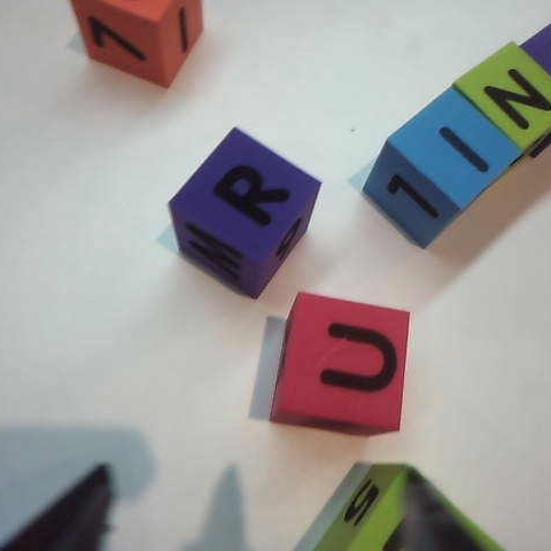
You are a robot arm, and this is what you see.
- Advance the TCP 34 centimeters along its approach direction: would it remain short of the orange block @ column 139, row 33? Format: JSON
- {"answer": false}
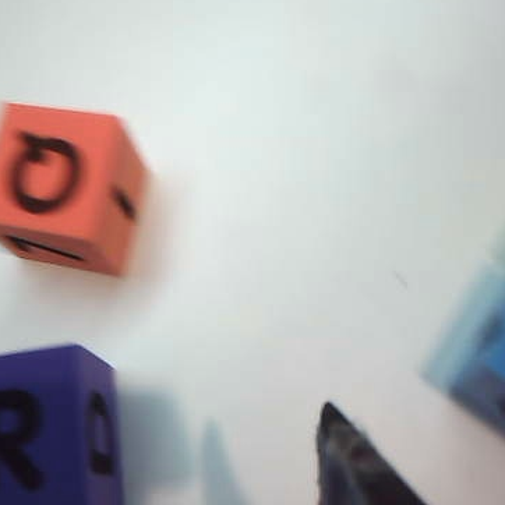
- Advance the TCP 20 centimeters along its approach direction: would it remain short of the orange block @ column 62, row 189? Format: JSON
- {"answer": false}
